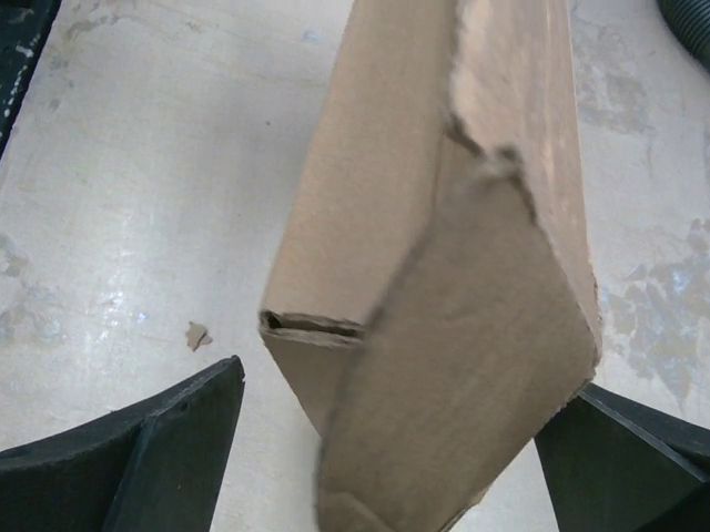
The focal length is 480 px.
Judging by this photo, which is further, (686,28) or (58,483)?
(686,28)

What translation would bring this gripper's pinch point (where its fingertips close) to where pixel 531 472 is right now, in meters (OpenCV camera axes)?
(0.092, 0.090, 0.119)

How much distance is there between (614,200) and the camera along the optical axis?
36.4 cm

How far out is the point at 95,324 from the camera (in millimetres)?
270

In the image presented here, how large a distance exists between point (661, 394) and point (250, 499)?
0.261 metres

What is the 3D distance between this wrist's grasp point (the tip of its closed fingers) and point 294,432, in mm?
134

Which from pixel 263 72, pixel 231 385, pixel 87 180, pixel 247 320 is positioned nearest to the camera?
pixel 231 385

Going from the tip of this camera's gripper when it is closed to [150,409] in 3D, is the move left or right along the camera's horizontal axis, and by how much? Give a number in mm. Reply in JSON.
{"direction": "left", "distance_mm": 51}

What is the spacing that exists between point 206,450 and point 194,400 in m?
0.016

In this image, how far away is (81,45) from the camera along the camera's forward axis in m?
0.351

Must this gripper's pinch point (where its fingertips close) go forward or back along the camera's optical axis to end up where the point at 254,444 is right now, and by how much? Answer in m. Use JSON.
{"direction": "forward", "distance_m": 0.107}

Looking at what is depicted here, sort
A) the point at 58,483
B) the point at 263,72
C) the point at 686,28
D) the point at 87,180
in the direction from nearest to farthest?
the point at 58,483, the point at 87,180, the point at 263,72, the point at 686,28

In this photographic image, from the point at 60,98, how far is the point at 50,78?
0.018 metres

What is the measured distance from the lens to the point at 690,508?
64 millimetres

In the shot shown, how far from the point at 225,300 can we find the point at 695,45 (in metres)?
0.502

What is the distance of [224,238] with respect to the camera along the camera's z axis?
0.303 meters

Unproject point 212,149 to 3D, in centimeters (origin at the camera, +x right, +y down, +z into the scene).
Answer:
(-9.5, -7.8, 33.0)

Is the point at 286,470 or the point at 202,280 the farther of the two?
the point at 202,280

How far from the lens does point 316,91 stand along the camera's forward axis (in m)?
0.365

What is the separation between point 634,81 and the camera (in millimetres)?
430

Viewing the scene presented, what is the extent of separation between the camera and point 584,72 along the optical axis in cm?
42.4

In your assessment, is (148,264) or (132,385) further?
(148,264)

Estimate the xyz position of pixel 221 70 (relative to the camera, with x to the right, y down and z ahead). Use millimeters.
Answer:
(-97, -143, 361)

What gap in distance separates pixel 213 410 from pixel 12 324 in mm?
202

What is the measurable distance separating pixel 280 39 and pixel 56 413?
0.300 meters

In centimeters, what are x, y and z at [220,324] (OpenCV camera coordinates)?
(-7.6, 3.3, 28.0)

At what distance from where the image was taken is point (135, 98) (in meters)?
0.339
